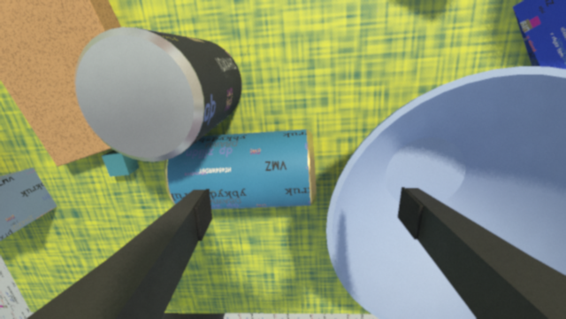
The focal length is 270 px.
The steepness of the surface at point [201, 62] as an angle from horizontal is 90°.
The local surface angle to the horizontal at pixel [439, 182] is 0°.
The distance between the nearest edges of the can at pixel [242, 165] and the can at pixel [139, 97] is 6 millimetres.
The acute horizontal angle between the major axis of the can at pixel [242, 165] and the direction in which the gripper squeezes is 4°.
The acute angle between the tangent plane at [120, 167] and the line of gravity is 89°.
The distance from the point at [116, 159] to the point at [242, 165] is 143 millimetres.
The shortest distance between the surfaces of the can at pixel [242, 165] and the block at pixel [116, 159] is 61 millimetres.
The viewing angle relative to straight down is 21°.
